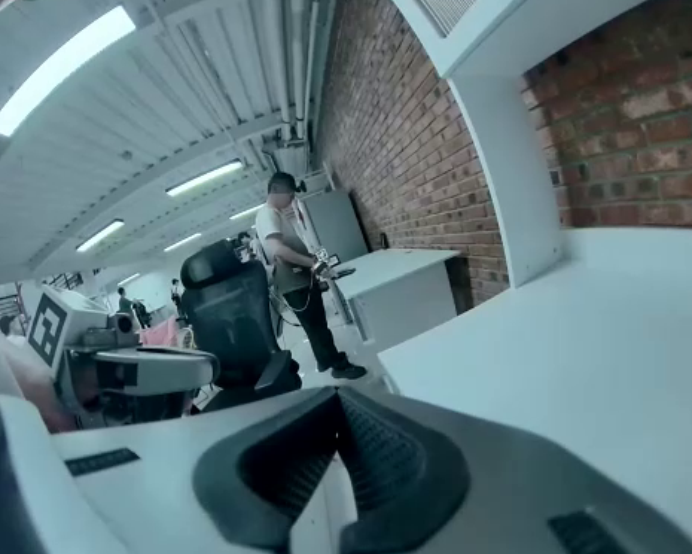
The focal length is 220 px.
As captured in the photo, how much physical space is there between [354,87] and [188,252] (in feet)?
12.28

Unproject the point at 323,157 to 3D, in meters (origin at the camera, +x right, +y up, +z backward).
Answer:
(-0.319, 1.771, -3.058)

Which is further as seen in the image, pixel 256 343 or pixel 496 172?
pixel 256 343

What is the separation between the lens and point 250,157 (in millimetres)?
3222

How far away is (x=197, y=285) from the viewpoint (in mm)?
1012

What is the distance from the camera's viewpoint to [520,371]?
25.3 centimetres

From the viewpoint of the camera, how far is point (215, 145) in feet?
8.01

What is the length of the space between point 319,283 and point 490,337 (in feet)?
4.35

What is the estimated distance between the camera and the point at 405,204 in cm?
146.0

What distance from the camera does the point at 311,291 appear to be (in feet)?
5.16

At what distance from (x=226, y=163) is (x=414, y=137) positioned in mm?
2827

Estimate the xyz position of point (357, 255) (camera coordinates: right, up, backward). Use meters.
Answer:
(0.138, 0.247, -2.557)

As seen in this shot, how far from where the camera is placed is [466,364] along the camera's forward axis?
317mm

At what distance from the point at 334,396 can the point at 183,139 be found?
135.33 inches

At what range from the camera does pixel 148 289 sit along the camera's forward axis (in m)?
3.36

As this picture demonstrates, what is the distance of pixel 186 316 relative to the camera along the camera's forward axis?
1.02 m

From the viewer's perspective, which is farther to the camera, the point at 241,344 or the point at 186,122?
the point at 186,122

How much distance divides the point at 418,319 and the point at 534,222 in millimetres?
720

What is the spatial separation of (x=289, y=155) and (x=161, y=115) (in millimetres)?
2142

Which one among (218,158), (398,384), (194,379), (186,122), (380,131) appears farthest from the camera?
(218,158)

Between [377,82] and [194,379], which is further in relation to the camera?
[377,82]

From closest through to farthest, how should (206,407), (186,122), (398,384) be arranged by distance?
(398,384), (206,407), (186,122)

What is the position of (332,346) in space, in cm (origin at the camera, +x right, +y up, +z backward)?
(-10.4, -55.1, -173.3)
